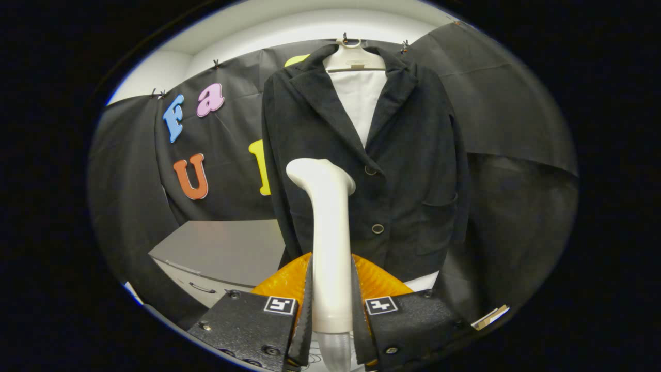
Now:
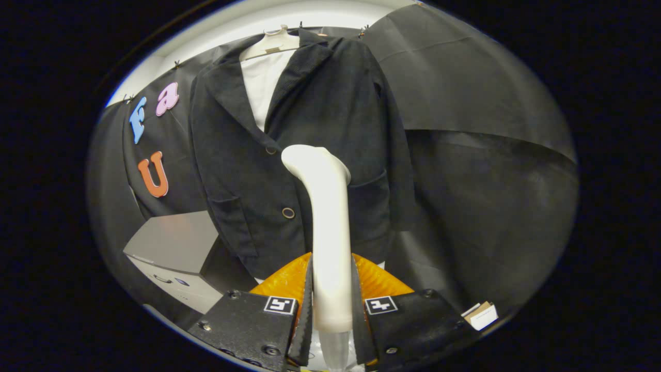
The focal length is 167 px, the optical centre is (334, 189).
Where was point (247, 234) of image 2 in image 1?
hidden
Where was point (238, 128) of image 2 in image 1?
[338, 145]
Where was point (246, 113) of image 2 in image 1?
[353, 133]
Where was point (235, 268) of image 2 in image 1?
hidden
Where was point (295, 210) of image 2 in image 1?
[385, 226]
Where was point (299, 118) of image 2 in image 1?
[397, 143]
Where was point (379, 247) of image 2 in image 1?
[440, 258]
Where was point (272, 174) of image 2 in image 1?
[370, 193]
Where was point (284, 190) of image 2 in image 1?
[377, 208]
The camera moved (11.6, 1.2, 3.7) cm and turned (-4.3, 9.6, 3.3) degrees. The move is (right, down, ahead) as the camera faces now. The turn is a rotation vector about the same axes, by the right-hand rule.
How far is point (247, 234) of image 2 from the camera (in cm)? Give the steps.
In image 1: hidden, so can't triangulate
Depth ≈ 28.2 cm
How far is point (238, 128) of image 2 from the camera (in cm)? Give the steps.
In image 1: (338, 145)
Lens distortion: too large to triangulate
Depth ≈ 22.2 cm
